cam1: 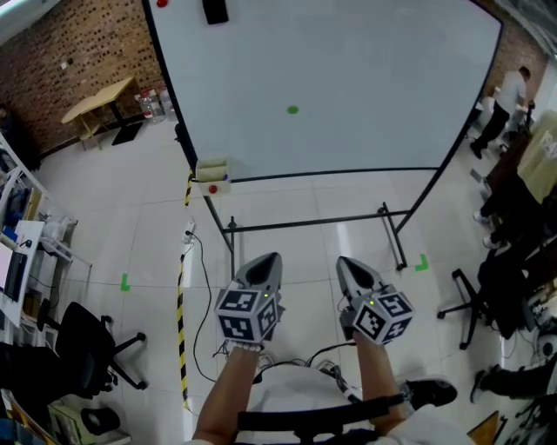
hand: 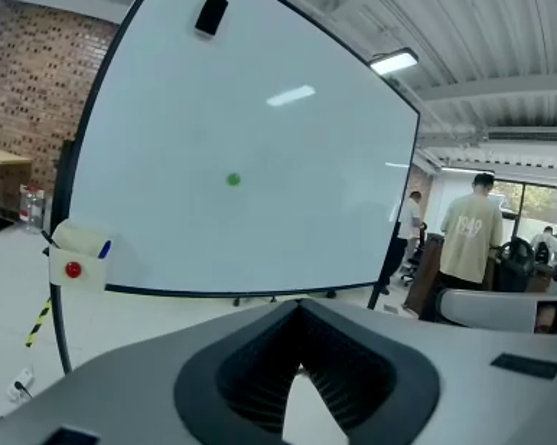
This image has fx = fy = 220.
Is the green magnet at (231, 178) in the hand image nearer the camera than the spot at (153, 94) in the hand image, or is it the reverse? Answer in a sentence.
For the green magnet at (231, 178) in the hand image versus the spot at (153, 94) in the hand image, closer to the camera is the spot at (153, 94) in the hand image.
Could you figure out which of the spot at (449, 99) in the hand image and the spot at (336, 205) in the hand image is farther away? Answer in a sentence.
Of the two, the spot at (449, 99) in the hand image and the spot at (336, 205) in the hand image, the farther is the spot at (449, 99) in the hand image.
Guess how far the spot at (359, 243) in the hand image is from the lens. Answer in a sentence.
Along the camera's viewing axis, the spot at (359, 243) in the hand image is 0.880 m out.
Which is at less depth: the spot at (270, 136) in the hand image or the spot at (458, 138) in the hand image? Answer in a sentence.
Of the spot at (270, 136) in the hand image and the spot at (458, 138) in the hand image, the one in front from the camera's view is the spot at (270, 136) in the hand image.
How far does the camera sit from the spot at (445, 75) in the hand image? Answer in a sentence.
Seen from the camera, the spot at (445, 75) in the hand image lies at a depth of 1.876 m.
